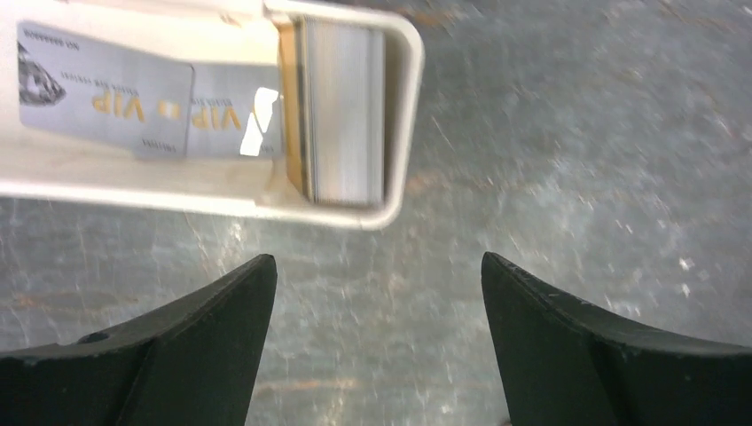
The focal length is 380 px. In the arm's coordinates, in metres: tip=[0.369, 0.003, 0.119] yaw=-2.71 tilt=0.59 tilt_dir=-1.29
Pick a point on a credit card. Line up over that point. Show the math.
Credit card: at (103, 92)
Where the gripper would land: (367, 223)
Gap right in the picture ≈ -0.142 m
Gap up in the picture ≈ 0.064 m
Picture right, in the arm's axes = (cos(yaw), sin(yaw)) = (cos(-2.71), sin(-2.71)) = (-0.908, -0.418)
Picture up, in the arm's axes = (-sin(yaw), cos(yaw)) = (0.418, -0.908)
Move = gap right · picture right + gap up · picture up = -0.142 · (-0.908, -0.418) + 0.064 · (0.418, -0.908) = (0.156, 0.001) m
New position = tip + move = (0.369, 0.003) + (0.156, 0.001) = (0.525, 0.004) m
Distance to move = √(0.156² + 0.001²) = 0.156 m
Lined up already (within 0.02 m)? 0.156 ≥ 0.02, so no
